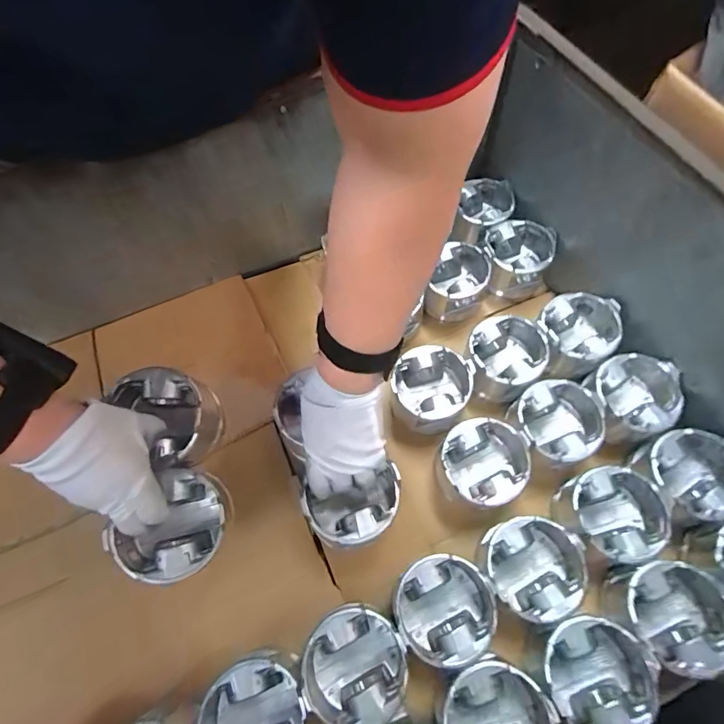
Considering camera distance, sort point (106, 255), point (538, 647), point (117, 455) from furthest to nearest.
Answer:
point (106, 255) > point (538, 647) > point (117, 455)

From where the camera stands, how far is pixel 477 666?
42.2 centimetres

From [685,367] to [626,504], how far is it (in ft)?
0.585

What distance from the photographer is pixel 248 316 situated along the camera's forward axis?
0.720 meters

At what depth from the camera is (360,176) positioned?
262 mm

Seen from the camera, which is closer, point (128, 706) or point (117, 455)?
point (117, 455)

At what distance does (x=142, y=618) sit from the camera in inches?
21.89

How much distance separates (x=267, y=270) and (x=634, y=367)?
1.902ft

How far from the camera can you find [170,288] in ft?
2.226

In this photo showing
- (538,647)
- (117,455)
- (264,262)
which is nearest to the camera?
(117,455)

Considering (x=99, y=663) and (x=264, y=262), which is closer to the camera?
(x=99, y=663)

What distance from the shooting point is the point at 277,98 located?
0.518 metres

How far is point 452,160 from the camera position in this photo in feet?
0.802

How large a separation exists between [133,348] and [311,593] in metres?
0.438

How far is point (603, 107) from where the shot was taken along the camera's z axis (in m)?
0.481

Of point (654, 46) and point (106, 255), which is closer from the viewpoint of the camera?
point (654, 46)

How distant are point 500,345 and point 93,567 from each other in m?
0.614

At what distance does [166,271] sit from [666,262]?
26.28 inches

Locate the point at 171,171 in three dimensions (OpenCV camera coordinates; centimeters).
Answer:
(-23.2, -23.1, 52.4)

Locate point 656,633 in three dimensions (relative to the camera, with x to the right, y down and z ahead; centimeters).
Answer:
(31.4, 28.9, 45.9)

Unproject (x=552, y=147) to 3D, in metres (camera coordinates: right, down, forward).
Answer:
(0.267, -0.301, 0.605)

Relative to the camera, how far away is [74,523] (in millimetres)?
560

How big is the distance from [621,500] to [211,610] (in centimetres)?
54.7
